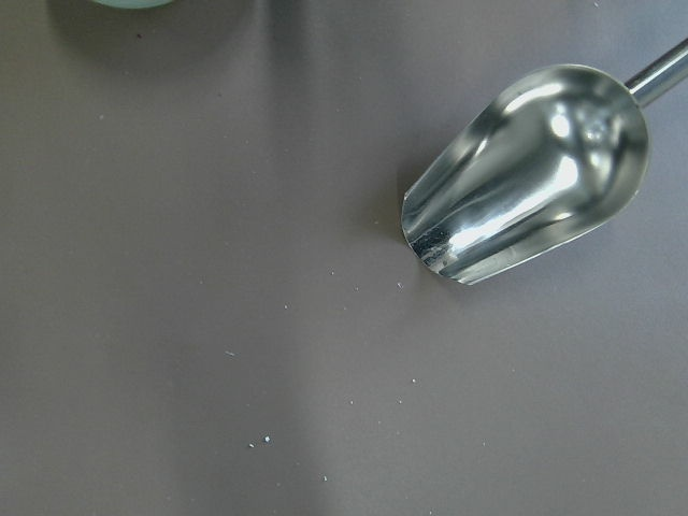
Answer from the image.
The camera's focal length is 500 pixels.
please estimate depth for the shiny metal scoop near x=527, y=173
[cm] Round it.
Approximately 30 centimeters.

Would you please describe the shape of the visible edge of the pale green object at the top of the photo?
Its visible edge is curved.

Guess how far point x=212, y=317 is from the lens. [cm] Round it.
It's 32 centimeters away.

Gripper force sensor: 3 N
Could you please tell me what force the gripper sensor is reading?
It reads 3 N.

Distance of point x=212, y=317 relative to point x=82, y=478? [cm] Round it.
13 centimeters or so.

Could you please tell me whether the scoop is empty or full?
The scoop is empty.

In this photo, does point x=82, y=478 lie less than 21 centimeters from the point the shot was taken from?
no

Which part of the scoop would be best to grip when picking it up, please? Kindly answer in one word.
Handle

